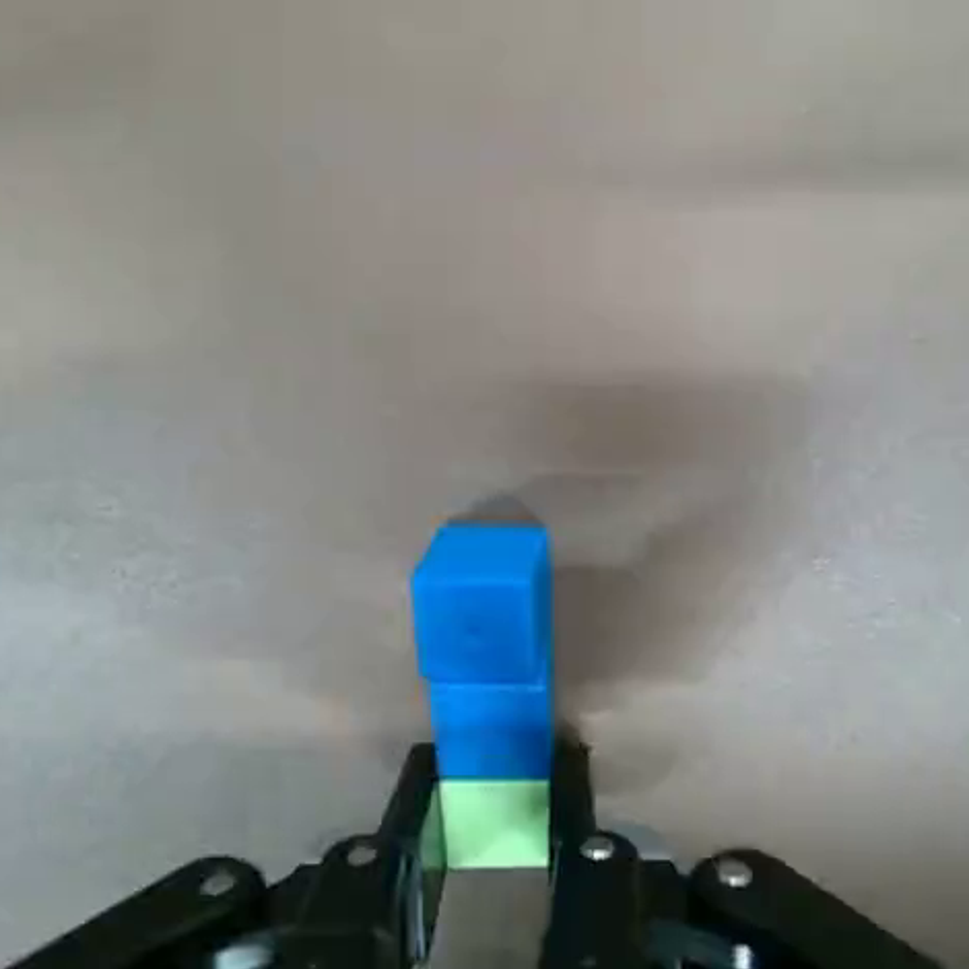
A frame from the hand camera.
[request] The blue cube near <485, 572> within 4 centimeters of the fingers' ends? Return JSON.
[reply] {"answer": false}
